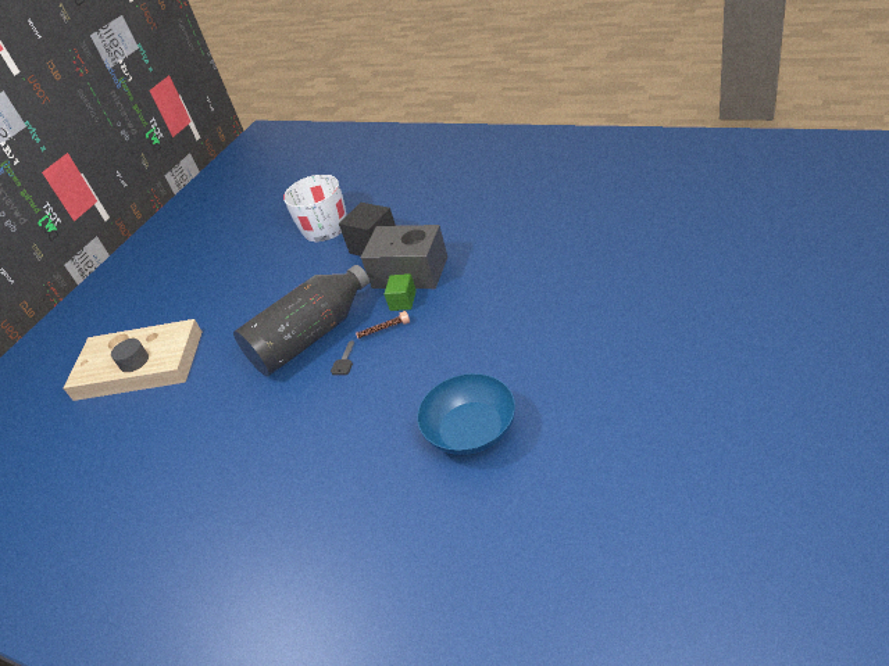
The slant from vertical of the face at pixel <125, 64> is 0 deg.
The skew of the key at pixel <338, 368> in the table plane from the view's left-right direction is 78 deg.
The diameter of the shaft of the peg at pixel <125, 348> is 3.8 cm.
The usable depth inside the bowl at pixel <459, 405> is 2.6 cm.
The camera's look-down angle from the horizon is 42 deg.
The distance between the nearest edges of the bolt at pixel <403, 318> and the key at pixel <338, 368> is 0.6 cm.
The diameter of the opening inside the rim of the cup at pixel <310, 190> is 8.0 cm.
